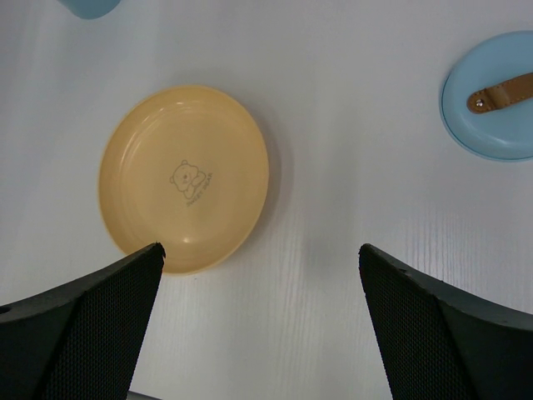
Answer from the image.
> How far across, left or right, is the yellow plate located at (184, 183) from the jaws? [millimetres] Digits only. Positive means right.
-85
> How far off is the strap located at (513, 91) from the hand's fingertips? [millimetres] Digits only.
242
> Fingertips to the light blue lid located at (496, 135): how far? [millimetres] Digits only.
235
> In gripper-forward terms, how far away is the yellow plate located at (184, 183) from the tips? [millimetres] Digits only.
166
